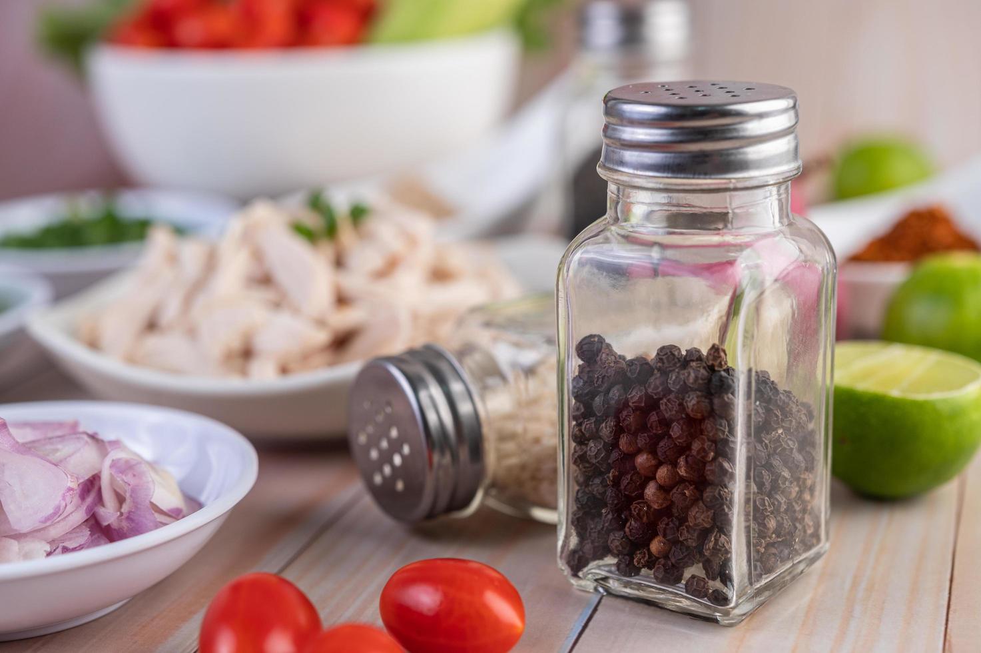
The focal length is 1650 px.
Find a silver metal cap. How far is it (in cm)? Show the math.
Location: (700, 132)
Edge pixels: (605, 132), (794, 132)
Apparent span = 794 − 605 = 189 px
True span ≈ 3.9 cm
Distance from the camera = focal length × true span / apparent span = 1650 × 3.9 / 189 = 34.0 cm
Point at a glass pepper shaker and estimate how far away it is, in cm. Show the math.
Location: (694, 356)
Edge pixels: (690, 611), (702, 80)
Apparent span = √((702 − 690)² + (611 − 80)²) = 531 px
True span ≈ 11.3 cm
Distance from the camera = focal length × true span / apparent span = 1650 × 11.3 / 531 = 35.1 cm
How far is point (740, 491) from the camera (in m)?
0.35
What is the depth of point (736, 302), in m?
0.34
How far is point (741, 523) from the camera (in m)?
0.35
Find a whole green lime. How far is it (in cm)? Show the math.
Location: (879, 167)
Edge pixels: (833, 176), (928, 157)
Apparent span = √((928 − 833)² + (176 − 157)²) = 97 px
True span ≈ 3.9 cm
Distance from the camera = focal length × true span / apparent span = 1650 × 3.9 / 97 = 66.3 cm
